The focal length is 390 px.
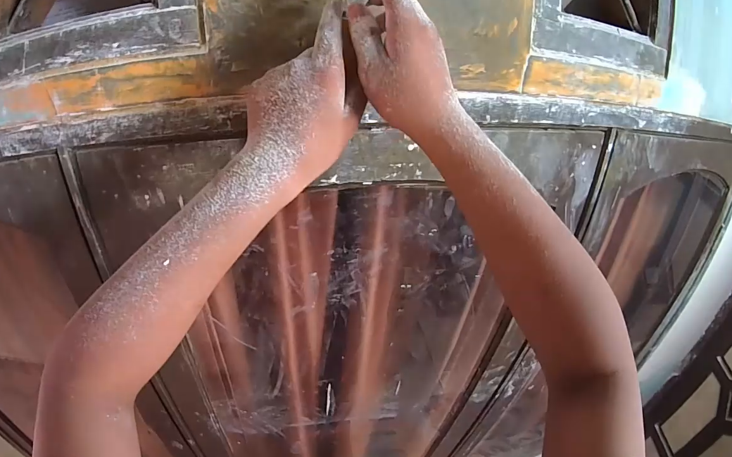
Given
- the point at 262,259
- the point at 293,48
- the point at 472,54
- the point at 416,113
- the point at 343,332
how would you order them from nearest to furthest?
the point at 416,113 → the point at 293,48 → the point at 472,54 → the point at 262,259 → the point at 343,332

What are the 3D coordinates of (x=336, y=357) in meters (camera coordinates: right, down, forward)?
(-0.068, 0.340, 0.986)

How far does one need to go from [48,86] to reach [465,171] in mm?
417

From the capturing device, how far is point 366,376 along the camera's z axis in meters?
1.016

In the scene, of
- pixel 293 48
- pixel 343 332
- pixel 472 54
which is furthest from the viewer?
pixel 343 332

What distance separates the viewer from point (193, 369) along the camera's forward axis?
0.609 meters

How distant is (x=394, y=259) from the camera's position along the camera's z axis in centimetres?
79.4

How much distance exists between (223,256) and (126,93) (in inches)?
8.47

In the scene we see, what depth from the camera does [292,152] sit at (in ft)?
0.919

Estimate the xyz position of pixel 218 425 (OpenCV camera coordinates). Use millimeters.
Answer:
(-306, 449, 746)

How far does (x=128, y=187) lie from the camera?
1.286 feet

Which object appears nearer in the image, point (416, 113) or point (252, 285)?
point (416, 113)

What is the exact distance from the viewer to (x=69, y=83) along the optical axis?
296 millimetres

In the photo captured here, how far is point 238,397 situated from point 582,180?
0.986 meters

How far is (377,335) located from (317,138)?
0.720 metres

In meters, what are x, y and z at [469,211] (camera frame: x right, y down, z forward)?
(0.081, -0.013, 0.298)

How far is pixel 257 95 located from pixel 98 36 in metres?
0.193

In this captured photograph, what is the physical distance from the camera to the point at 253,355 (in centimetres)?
91.6

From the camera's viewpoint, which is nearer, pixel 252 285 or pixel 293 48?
pixel 293 48

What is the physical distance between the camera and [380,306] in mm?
860

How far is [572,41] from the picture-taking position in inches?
15.68

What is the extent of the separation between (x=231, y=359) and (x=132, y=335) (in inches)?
29.09

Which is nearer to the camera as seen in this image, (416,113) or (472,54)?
(416,113)
